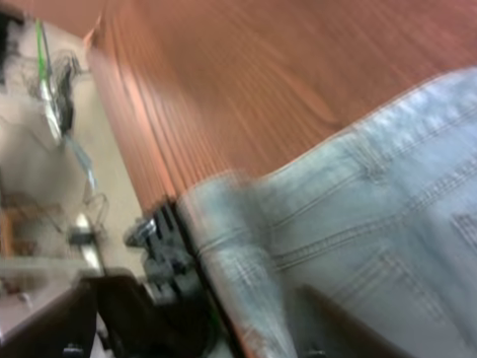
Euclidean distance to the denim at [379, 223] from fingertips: 0.243 m
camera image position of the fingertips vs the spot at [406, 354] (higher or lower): higher
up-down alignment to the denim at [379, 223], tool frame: down 0.077 m
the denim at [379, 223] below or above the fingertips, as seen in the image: above
